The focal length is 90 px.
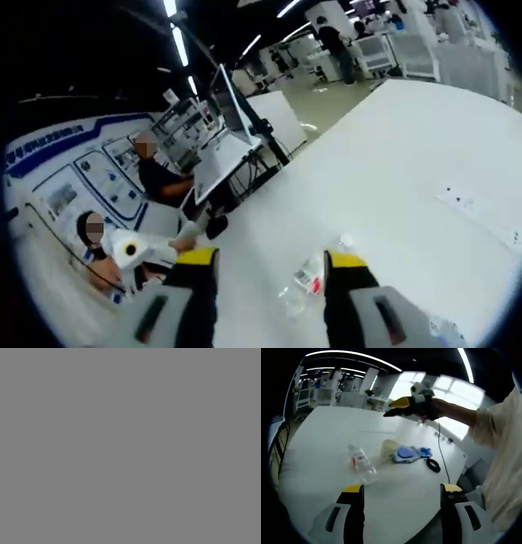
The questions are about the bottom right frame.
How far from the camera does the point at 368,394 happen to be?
2.771m

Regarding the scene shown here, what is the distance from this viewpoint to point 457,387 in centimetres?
169.8

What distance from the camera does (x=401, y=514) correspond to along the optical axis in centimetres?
20.6

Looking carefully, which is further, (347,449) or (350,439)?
(350,439)

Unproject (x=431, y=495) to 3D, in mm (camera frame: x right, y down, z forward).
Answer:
(133, 200, 311)

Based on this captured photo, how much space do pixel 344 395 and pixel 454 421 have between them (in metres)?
2.614

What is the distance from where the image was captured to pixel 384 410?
268.9 centimetres

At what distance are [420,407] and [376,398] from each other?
3333 millimetres

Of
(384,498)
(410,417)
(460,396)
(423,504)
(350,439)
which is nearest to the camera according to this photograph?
(384,498)

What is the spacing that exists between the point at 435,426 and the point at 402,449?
2.361m

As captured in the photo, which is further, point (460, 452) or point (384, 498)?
point (460, 452)

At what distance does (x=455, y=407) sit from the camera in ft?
0.741

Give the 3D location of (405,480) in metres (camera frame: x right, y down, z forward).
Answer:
(0.021, 0.129, 0.331)

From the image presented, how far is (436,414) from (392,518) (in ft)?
1.171

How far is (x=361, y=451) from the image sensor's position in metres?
0.285

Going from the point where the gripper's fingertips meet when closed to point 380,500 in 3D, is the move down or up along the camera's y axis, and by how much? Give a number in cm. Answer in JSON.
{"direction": "down", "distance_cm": 10.5}

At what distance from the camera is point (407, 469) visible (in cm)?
39.4

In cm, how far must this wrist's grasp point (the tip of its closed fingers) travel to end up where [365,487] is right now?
17.0

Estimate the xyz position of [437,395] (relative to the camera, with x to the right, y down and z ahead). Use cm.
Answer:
(123.4, -174.8, 227.4)

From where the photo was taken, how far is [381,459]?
0.377 metres

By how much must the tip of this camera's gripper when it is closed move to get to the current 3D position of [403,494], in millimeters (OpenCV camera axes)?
(15, 108, 152)

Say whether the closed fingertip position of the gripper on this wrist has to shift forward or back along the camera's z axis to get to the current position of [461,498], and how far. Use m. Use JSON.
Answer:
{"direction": "back", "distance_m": 0.060}

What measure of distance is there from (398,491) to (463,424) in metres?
2.465

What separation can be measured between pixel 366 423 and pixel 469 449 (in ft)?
7.855

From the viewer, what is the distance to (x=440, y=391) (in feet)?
7.098

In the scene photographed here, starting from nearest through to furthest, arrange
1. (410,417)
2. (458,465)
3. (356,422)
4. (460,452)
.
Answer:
1. (356,422)
2. (458,465)
3. (460,452)
4. (410,417)

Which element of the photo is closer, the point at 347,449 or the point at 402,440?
the point at 347,449
